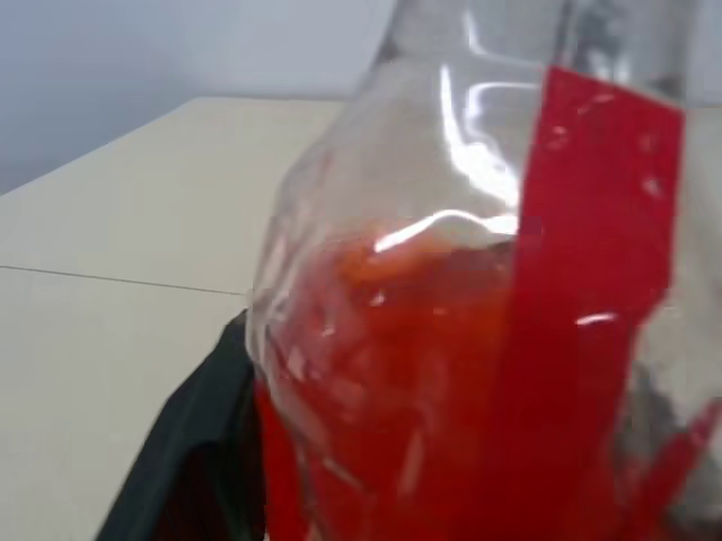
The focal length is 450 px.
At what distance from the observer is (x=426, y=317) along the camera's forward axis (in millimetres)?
189

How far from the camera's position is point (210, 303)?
24.0cm

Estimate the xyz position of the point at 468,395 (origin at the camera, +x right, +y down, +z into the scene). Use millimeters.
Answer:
(27, 31, 111)

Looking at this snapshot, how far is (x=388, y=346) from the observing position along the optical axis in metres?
0.122

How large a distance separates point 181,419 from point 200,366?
0.012 meters

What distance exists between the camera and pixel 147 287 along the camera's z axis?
0.256m

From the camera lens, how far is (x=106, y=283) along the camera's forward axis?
0.262 metres

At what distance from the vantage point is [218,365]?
0.238ft

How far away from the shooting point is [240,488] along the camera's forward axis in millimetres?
64

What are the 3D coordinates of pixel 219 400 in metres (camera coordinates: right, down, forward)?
(-0.021, 0.019, 0.066)

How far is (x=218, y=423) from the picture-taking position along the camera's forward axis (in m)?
0.062

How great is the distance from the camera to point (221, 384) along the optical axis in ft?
0.225

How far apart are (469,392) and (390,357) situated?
0.023 metres

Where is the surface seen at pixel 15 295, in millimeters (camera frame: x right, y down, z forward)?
(-203, 13, 257)
